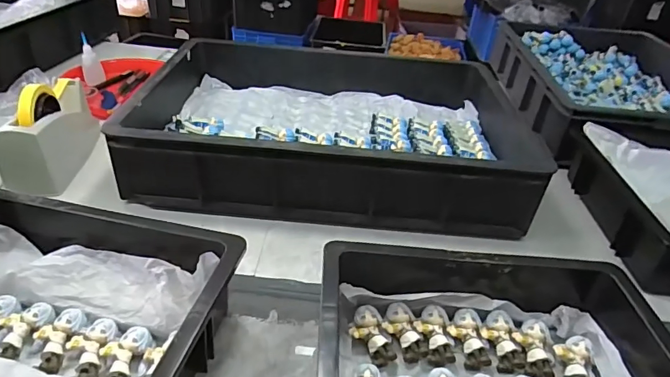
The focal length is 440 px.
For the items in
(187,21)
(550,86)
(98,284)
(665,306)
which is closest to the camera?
(98,284)

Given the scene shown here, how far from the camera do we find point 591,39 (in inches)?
43.59

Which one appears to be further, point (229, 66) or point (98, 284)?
point (229, 66)

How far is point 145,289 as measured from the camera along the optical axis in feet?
1.431

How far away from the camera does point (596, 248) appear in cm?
60.8

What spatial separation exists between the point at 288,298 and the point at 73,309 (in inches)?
8.51

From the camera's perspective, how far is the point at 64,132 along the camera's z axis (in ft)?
2.099

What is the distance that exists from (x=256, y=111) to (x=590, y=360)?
612mm

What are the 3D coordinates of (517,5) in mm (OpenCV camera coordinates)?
(736, -739, 1804)

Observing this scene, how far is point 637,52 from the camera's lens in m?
1.023

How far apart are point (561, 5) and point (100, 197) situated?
182.0 centimetres

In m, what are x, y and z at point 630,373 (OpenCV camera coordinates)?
(0.271, 0.170, 0.414)

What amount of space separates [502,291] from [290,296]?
0.802 feet

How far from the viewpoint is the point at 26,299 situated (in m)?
0.432

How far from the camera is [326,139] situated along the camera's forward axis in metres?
0.706

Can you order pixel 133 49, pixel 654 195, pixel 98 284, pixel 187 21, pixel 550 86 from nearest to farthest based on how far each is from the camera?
pixel 98 284 → pixel 654 195 → pixel 550 86 → pixel 133 49 → pixel 187 21

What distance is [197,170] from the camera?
571 mm

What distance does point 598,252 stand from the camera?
60.2 centimetres

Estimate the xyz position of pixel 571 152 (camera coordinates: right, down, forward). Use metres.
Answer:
(0.389, -0.059, 0.741)

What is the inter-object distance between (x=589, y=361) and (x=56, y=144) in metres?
0.708

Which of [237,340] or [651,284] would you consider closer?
[237,340]

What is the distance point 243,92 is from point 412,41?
1.709 m
